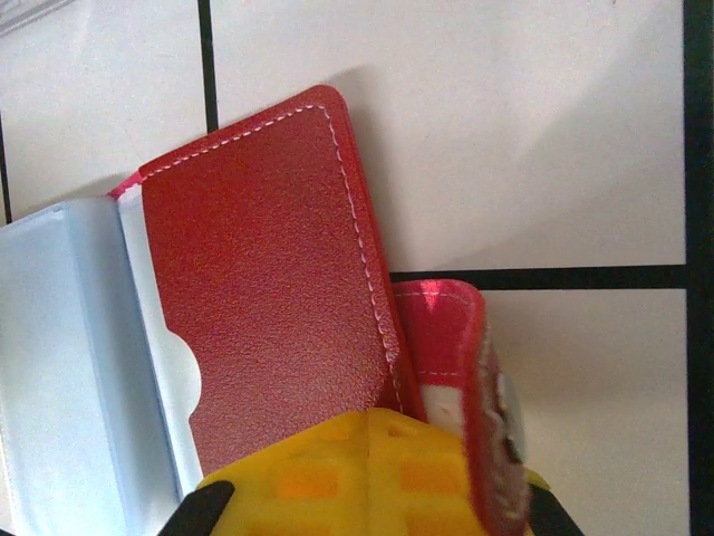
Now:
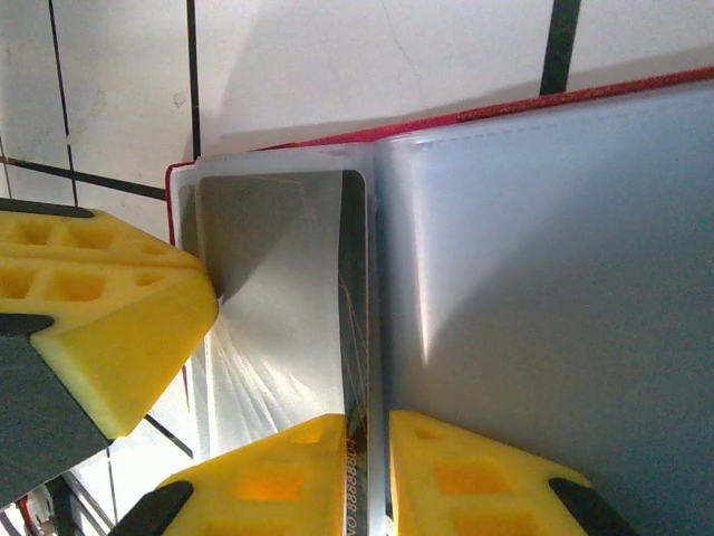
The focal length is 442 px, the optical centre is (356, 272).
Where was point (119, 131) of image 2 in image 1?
out of view
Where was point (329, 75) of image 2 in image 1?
[98, 173]
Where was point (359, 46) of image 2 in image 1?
[113, 152]
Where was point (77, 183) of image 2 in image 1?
out of view
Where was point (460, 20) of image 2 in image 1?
[164, 131]
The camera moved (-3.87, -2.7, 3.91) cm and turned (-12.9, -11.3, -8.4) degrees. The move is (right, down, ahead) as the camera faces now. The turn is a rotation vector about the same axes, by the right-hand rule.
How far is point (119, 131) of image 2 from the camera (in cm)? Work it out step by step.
Match in image 1: out of view, so can't triangulate
Estimated depth ≈ 15.8 cm
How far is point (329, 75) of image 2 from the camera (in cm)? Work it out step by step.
Match in image 1: (98, 173)
Lens distortion: small
Without the rotation = (98, 173) rotated by (12.9, 11.3, 8.4) degrees = (212, 44)
Disparity in x = 212 - 329 = -117 px
Pixels from centre = 212 - 356 = -144 px
Depth = (focal length · move right - pixels from centre · move ahead) / disparity = (442 · (-3.87) - (-144) · 3.91) / (-117) = (-1710.54 - (-563.04)) / (-117) = -1147.5 / (-117) = 9.8 cm
